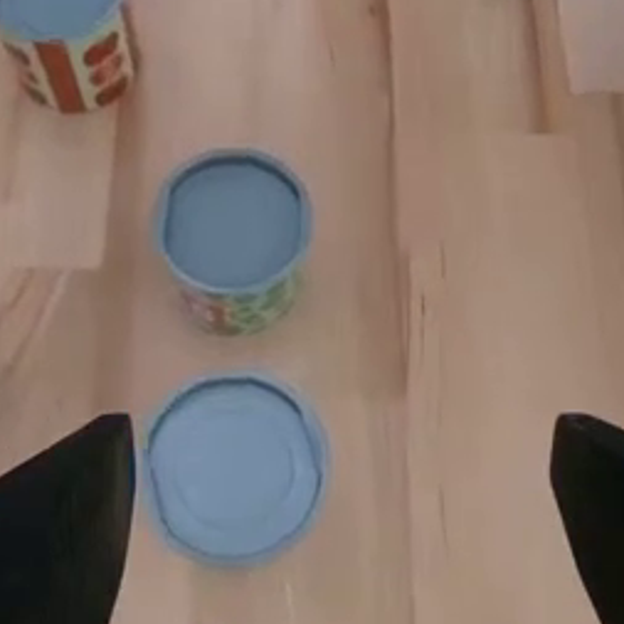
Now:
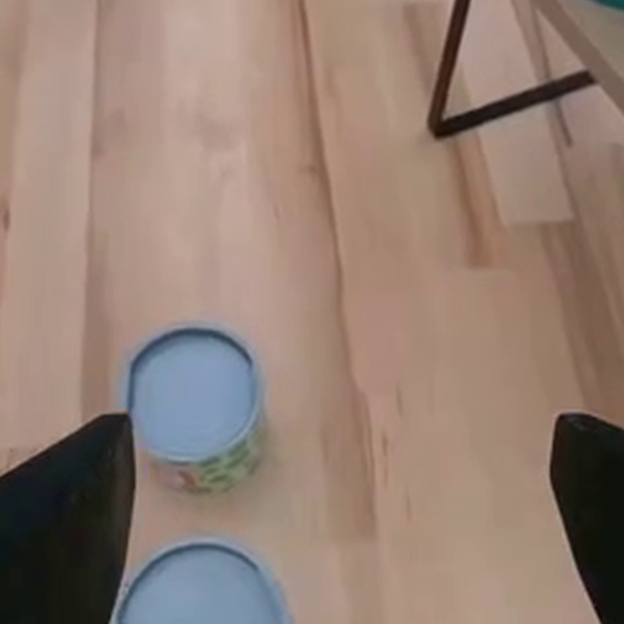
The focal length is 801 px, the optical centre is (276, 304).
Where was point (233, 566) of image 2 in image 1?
[269, 401]
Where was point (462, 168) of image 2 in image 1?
[534, 26]
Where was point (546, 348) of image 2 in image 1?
[601, 225]
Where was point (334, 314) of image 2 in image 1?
[382, 164]
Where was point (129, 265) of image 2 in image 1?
[166, 87]
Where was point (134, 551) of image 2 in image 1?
[153, 385]
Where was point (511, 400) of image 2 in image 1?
[559, 274]
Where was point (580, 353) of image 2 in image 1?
out of view
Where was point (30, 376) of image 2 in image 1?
[53, 194]
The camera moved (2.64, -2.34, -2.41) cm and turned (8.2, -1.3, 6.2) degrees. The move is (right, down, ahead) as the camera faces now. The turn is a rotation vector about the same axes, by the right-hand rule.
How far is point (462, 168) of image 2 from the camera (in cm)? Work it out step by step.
Same point in image 1: (534, 26)
Lens distortion: small
Corrected for the turn = (534, 26) rotated by (-8.2, 1.3, -6.2) degrees = (519, 122)
Shift in x = 519 − 462 = 57 px
Pixels from centre = 519 − 276 = 243 px
Depth = (focal length × move right − pixels from centre × move ahead) ÷ shift = (801 × 2.64 − 243 × (-2.41)) ÷ 57 = (2114.64 − (-585.63)) ÷ 57 = 2700.27 ÷ 57 = 47.4 cm
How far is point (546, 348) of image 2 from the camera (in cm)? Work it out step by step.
Same point in image 1: (601, 225)
Lens distortion: small
Corrected for the turn = (601, 225) rotated by (-8.2, 1.3, -6.2) degrees = (616, 304)
Shift in x = 616 − 546 = 70 px
Pixels from centre = 616 − 276 = 340 px
Depth = (focal length × move right − pixels from centre × move ahead) ÷ shift = (801 × 2.64 − 340 × (-2.41)) ÷ 70 = (2114.64 − (-819.4)) ÷ 70 = 2934.04 ÷ 70 = 41.9 cm
